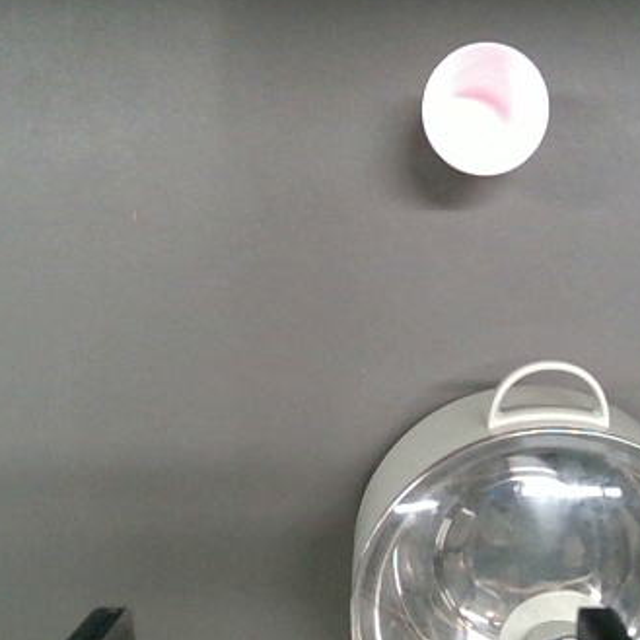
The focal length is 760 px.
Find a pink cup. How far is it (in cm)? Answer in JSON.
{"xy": [489, 111], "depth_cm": 52.4}
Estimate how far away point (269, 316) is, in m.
0.554
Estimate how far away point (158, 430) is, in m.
0.568
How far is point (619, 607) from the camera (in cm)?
53.2
